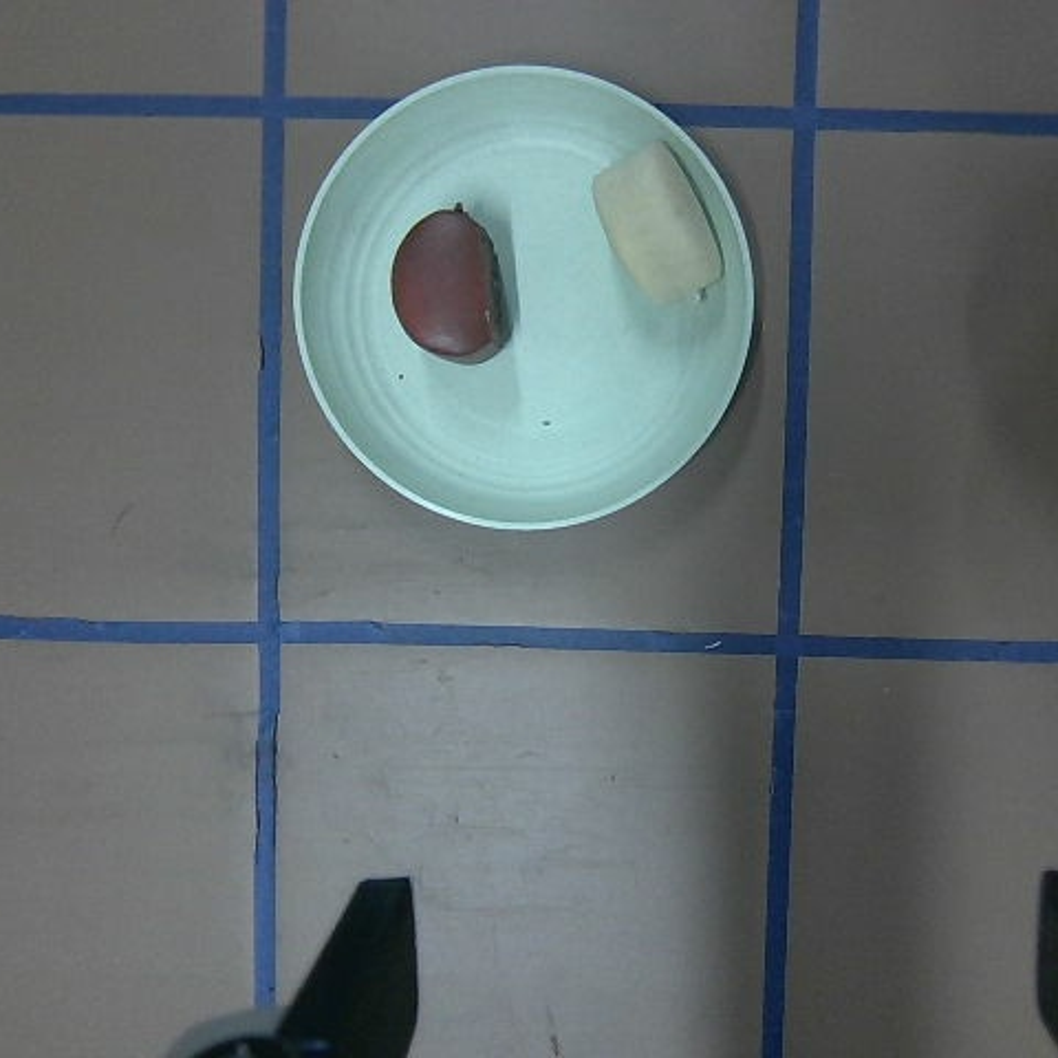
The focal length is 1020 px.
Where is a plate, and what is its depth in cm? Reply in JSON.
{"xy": [567, 477], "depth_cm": 46.6}
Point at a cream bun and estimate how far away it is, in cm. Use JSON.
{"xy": [660, 221], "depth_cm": 42.6}
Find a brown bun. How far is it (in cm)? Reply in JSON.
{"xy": [450, 285], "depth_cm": 42.5}
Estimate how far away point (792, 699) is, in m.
0.476
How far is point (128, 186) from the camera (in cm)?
46.8
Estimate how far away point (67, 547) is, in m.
0.476
